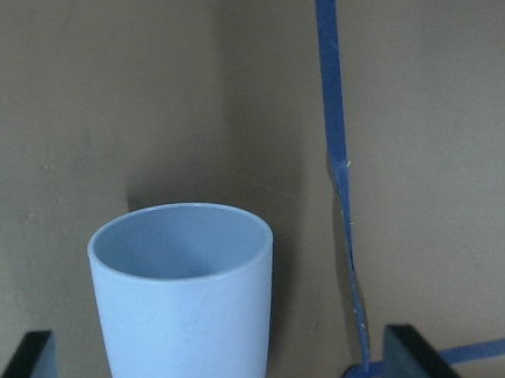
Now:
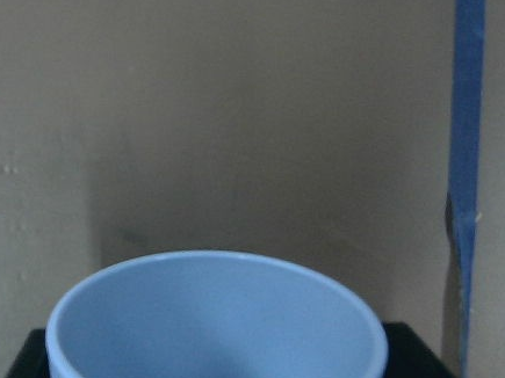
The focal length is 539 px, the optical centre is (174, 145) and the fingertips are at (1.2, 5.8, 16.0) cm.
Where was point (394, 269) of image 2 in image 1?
[299, 202]
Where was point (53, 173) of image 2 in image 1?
[75, 166]
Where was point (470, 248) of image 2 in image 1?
[346, 184]
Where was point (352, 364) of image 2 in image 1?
[253, 248]
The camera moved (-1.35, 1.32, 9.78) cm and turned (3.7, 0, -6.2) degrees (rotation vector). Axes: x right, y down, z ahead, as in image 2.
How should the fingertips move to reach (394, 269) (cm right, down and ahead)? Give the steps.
Match in image 1: (299, 202)
Lens distortion: small
Without the rotation = (299, 202) rotated by (-3.7, 0, 6.2) degrees = (291, 251)
Shift in x = 291 − 394 = -103 px
Pixels from centre = 291 − 174 = 117 px
Depth = (focal length × move right − pixels from centre × move ahead) ÷ shift = (539 × (-1.35) − 117 × 9.78) ÷ (-103) = (-727.65 − 1144.26) ÷ (-103) = -1871.91 ÷ (-103) = 18.2 cm
Right of the camera = (x − centre x) × depth ÷ focal length = (394 − 174) × 18.2 ÷ 539 = 7.4 cm
Down from the camera = (y − centre y) × depth ÷ focal length = (269 − 145) × 18.2 ÷ 539 = 4.2 cm
From the fingertips = (right, down, depth) − fingertips = (7.4, 4.2, 18.2) − (1.2, 5.8, 16.0) = (6.2, -1.6, 2.2) cm
Would closing now pinch that exact spot? no
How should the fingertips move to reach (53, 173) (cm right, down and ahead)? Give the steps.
Match in image 1: (75, 166)
Lens distortion: small
Without the rotation = (75, 166) rotated by (-3.7, 0, 6.2) degrees = (71, 190)
Shift in x = 71 − 53 = 18 px
Pixels from centre = 71 − 174 = -103 px
Depth = (focal length × move right − pixels from centre × move ahead) ÷ shift = (539 × (-1.35) − (-103) × 9.78) ÷ 18 = (-727.65 − (-1007.34)) ÷ 18 = 279.69 ÷ 18 = 15.5 cm
Right of the camera = (x − centre x) × depth ÷ focal length = (53 − 174) × 15.5 ÷ 539 = -3.5 cm
Down from the camera = (y − centre y) × depth ÷ focal length = (173 − 145) × 15.5 ÷ 539 = 0.8 cm
From the fingertips = (right, down, depth) − fingertips = (-3.5, 0.8, 15.5) − (1.2, 5.8, 16.0) = (-4.7, -5.0, -0.5) cm
Would closing now pinch that exact spot? no
